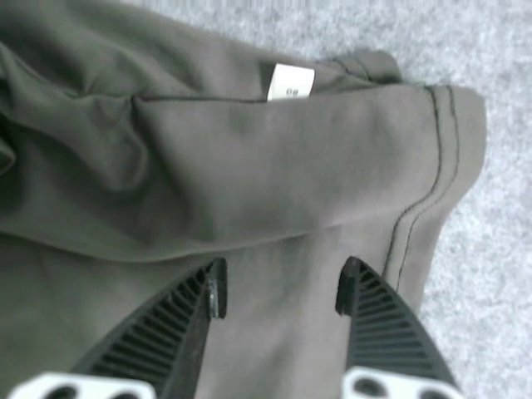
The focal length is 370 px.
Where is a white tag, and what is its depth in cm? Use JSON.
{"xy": [293, 82], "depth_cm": 15.4}
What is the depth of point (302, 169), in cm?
14.7
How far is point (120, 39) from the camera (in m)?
0.156
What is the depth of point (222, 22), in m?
0.160
